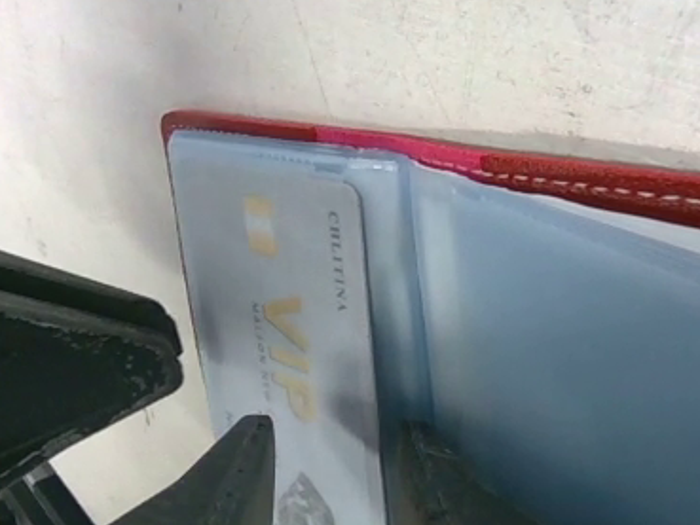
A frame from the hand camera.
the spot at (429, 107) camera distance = 130 millimeters
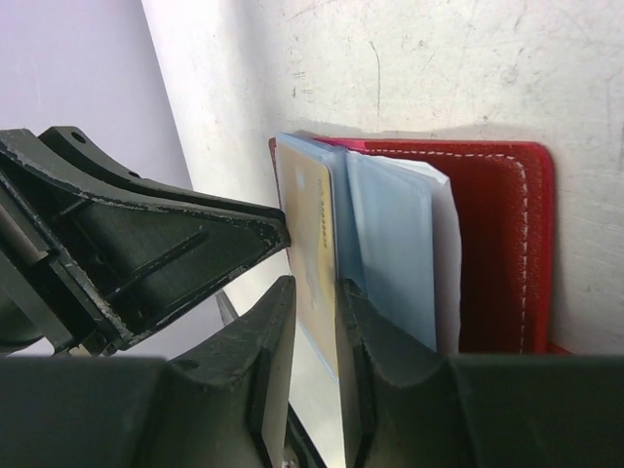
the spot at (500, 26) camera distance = 77 millimeters
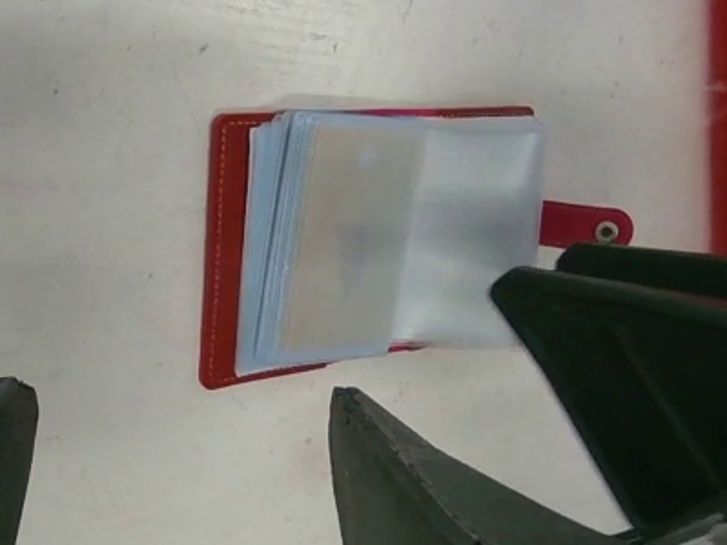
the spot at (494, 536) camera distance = 80 millimeters
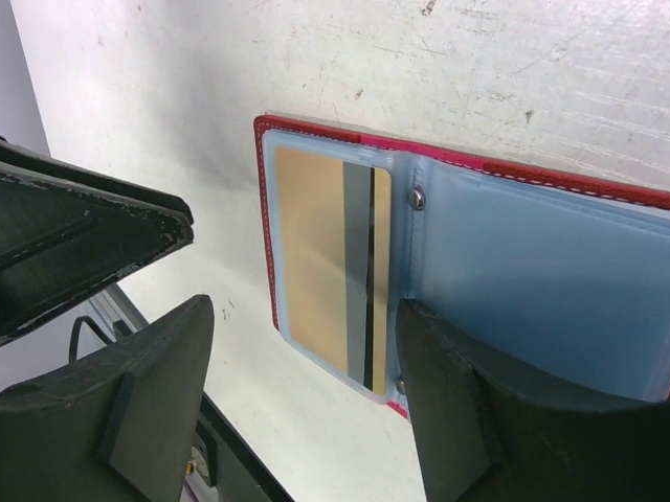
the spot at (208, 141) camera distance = 224 millimeters
